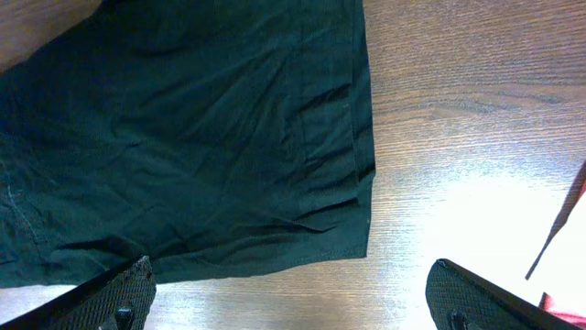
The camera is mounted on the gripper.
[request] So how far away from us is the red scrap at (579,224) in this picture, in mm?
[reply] 255 mm
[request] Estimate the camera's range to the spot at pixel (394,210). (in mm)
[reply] 291 mm
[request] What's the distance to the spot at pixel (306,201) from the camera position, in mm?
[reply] 292 mm
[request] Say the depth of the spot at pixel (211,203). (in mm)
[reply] 324 mm
